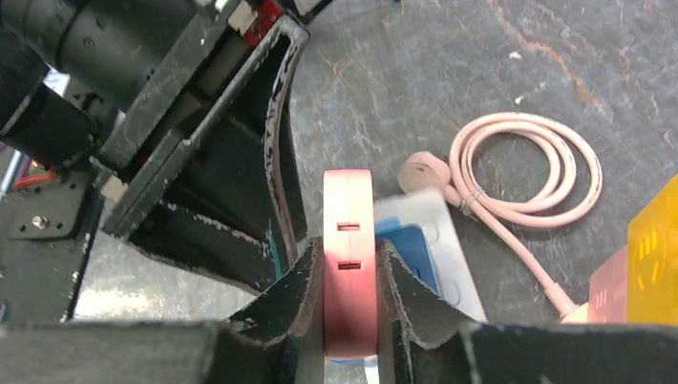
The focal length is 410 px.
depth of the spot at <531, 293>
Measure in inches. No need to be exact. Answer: Its depth is about 11 inches.
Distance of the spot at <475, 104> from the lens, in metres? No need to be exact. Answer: Around 0.34 metres.
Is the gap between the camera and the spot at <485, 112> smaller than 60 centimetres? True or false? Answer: True
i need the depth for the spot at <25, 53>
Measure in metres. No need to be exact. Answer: Roughly 0.33 metres from the viewpoint.
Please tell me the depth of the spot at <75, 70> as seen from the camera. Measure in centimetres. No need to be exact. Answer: Somewhere near 16 centimetres.
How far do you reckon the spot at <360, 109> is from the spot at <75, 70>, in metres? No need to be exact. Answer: Around 0.24 metres.
